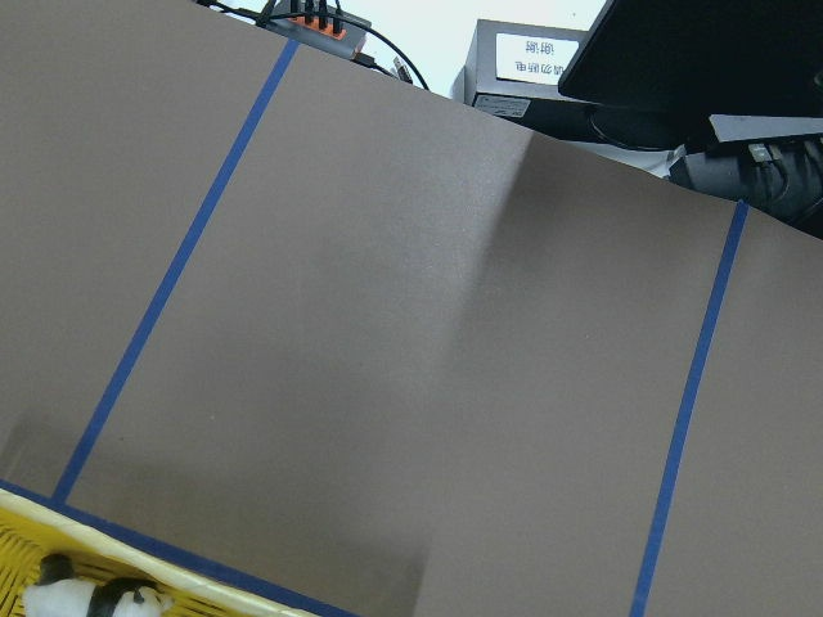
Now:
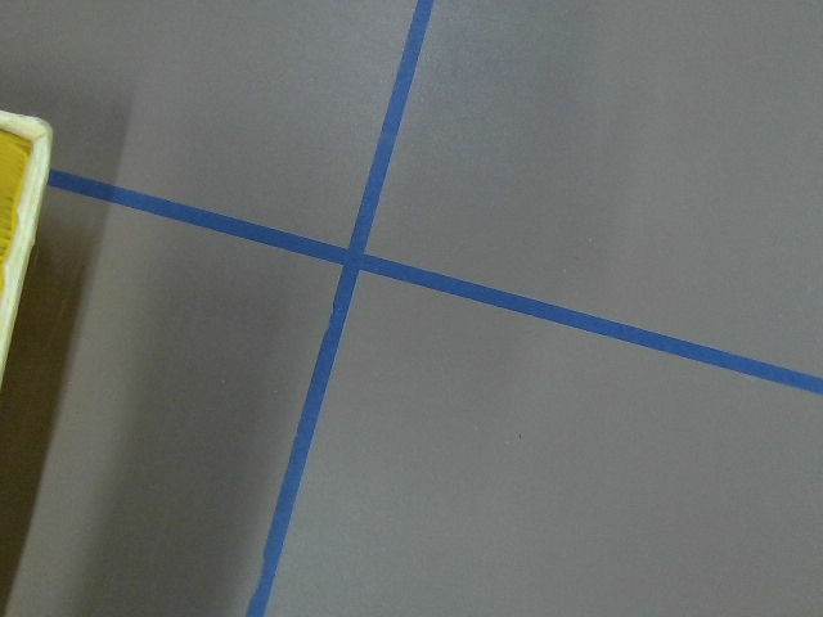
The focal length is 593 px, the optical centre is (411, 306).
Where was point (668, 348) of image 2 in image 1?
out of view
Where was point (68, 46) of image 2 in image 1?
[378, 501]
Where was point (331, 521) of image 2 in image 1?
out of view
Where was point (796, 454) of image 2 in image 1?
out of view
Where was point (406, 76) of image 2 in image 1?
[655, 541]
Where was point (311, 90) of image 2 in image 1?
[577, 551]
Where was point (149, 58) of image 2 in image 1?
[444, 515]
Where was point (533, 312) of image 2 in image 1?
out of view
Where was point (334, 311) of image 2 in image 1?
out of view
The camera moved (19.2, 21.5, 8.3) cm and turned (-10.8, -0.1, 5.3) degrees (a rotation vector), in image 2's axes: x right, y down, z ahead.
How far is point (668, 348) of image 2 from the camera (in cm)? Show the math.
Match in image 1: out of view, so can't triangulate
Depth by eye: about 37.4 cm
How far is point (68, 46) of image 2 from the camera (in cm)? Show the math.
Match in image 1: (378, 501)
Lens distortion: small
Without the rotation = (378, 501) rotated by (10.8, 0.1, -5.3) degrees = (393, 385)
Disparity in y = 385 - 46 = 339 px
Pixels from centre = 385 - 306 = 79 px
Depth = (focal length * move down - pixels from centre * move ahead) / disparity = (593 * 21.5 - 79 * 8.3) / 339 = (12749.5 - 655.7) / 339 = 12093.8 / 339 = 35.7 cm
